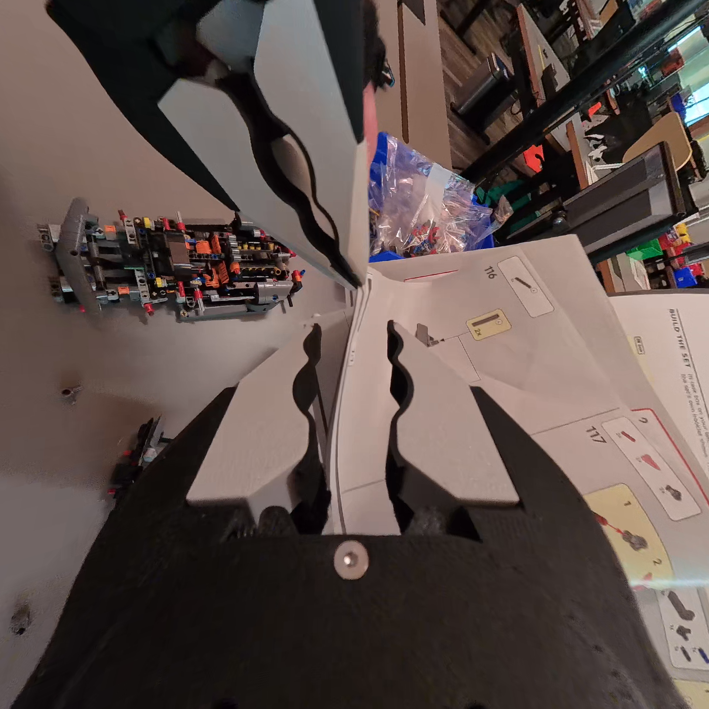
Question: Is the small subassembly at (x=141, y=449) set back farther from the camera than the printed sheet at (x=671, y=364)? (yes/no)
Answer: yes

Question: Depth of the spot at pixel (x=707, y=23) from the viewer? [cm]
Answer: Close to 127.3cm.

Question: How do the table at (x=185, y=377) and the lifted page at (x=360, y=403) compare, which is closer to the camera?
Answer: The lifted page is closest.

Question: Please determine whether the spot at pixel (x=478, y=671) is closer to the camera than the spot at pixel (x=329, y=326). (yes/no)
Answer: yes

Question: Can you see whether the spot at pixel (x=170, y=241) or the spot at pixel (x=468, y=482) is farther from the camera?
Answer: The spot at pixel (x=170, y=241), I'd say.

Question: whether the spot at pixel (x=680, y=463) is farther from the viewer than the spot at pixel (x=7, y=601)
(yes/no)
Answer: no

